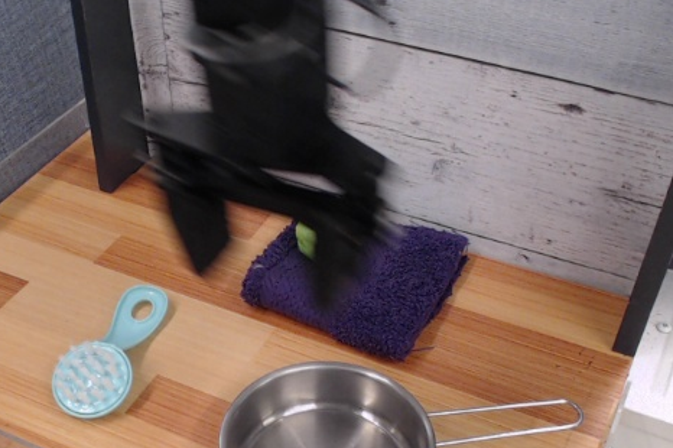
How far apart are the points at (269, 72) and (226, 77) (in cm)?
1.6
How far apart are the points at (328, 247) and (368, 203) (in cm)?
2.2
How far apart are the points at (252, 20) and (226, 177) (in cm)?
7.6
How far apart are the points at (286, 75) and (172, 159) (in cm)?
6.6
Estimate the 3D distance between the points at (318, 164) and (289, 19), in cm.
4.9
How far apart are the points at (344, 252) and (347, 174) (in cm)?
3.0
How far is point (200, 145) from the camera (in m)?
0.32
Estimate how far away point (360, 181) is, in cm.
30.2
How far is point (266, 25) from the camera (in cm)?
27.4
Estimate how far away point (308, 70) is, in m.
0.31
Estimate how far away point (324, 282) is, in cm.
33.6
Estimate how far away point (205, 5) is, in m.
0.28
